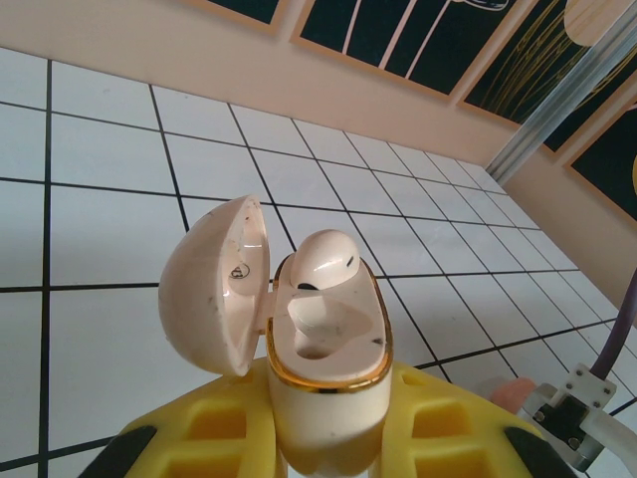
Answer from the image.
Q1. width of the cream earbud in m? Just the number.
A1. 0.015

Q2. Give me the depth of the cream earbud. Use m. Just the number.
A2. 0.083

Q3. What's the z-distance of the lid from the camera in m? Just the number.
A3. 0.058

